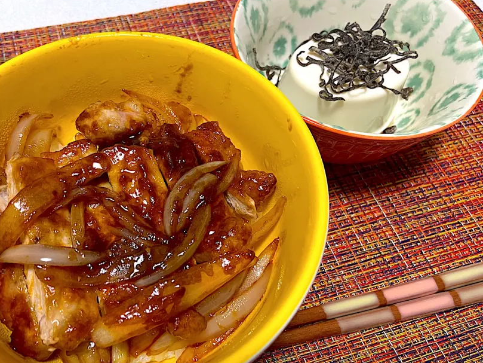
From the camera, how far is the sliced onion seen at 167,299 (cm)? The range from the camera to the sliced onion seen at 167,299 is 24.5 cm.
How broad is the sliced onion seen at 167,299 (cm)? For the sliced onion seen at 167,299, the width is 1.4 cm.
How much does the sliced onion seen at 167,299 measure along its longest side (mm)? Along its longest axis, the sliced onion seen at 167,299 measures 72 mm.
